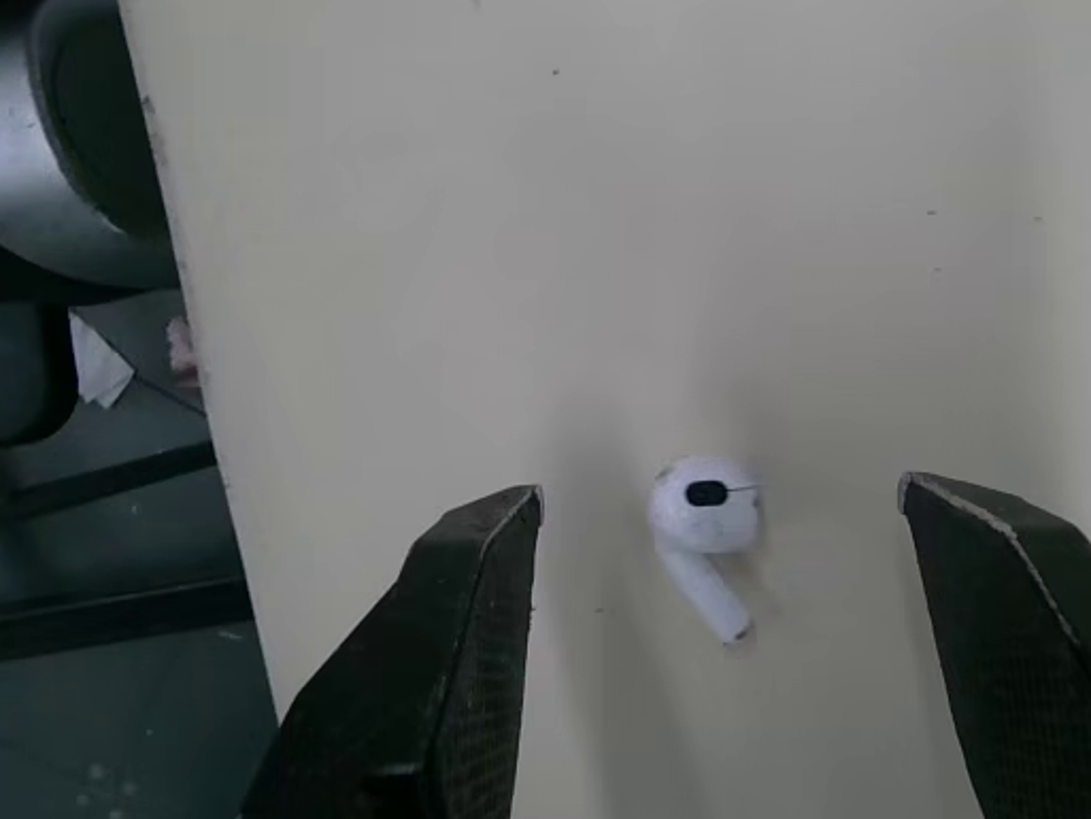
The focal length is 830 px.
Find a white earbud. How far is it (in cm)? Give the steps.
Position in the image: (705, 500)
Opposite edges: (703, 458), (703, 617)
Size in pixels = 617 - 458 = 159 px
Real size: about 2.3 cm
Distance = focal length * real size / size in pixels = 830 * 2.3 / 159 = 12.0 cm
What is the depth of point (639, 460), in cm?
12.3
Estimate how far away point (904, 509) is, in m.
0.11
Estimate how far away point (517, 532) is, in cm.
9.0
